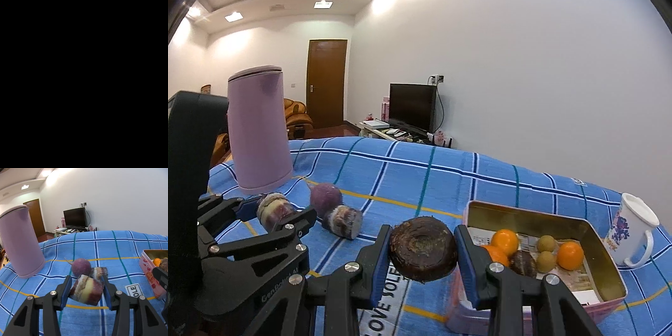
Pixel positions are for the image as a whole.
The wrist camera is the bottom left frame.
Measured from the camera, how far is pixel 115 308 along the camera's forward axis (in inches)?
2.35

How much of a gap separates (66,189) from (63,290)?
245.5 cm

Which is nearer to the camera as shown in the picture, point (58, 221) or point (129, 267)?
point (129, 267)

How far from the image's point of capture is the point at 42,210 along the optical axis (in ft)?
11.244

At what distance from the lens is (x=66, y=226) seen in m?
2.137

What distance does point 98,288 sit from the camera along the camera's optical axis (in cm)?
8.4

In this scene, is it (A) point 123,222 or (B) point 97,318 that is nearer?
(B) point 97,318

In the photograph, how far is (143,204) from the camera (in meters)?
0.786

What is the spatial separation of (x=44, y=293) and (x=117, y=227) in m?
1.449

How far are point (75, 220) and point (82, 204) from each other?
42.1 cm

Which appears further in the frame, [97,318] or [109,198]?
[109,198]

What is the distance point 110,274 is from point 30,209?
4.548m

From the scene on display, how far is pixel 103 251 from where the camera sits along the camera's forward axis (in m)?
0.274

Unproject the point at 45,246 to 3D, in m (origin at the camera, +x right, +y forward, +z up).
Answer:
(-0.176, 0.340, 0.028)

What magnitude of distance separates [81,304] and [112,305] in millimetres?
101

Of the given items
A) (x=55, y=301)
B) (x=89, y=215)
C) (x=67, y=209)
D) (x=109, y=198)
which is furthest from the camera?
(x=67, y=209)

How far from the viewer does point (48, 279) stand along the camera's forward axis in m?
0.203

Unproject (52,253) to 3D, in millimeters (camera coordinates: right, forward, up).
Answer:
(-131, 314, -7)

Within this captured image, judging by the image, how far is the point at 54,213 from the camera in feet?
8.801

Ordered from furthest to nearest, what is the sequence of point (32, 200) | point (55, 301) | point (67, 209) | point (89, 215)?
1. point (32, 200)
2. point (67, 209)
3. point (89, 215)
4. point (55, 301)

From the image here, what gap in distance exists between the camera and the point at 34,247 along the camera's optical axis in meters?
0.233

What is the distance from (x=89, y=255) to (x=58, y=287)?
0.198 metres

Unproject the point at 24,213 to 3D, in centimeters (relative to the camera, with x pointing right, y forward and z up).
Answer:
(-17.1, 16.7, 11.4)
